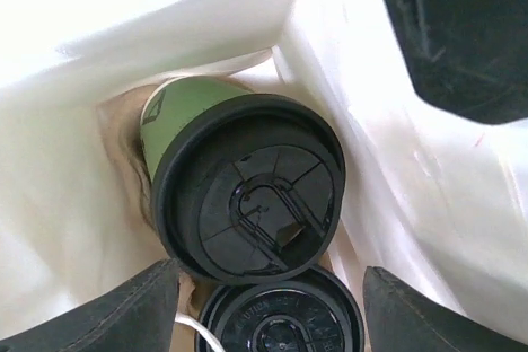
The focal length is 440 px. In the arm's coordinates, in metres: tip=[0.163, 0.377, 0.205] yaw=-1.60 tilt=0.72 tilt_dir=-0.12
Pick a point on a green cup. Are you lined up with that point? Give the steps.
Green cup: pixel (246, 186)
Going straight down, the gripper lands at: (264, 263)
Offset right in the image ≈ -0.007 m
Offset up in the image ≈ 0.029 m
Image right, in the arm's axes = (cos(yaw), sin(yaw)) = (cos(-1.60), sin(-1.60)) = (-0.029, -1.000)
Image up, in the arm's axes = (-sin(yaw), cos(yaw)) = (1.000, -0.029)
Move = offset right · image right + offset up · image up = -0.007 · (-0.029, -1.000) + 0.029 · (1.000, -0.029) = (0.029, 0.006) m
Goal = tip + move = (0.163, 0.377) + (0.029, 0.006) = (0.192, 0.383) m
Length of the move = √(0.029² + 0.006²) = 0.030 m
Lined up (within 0.02 m)? 0.030 ≥ 0.02, so no
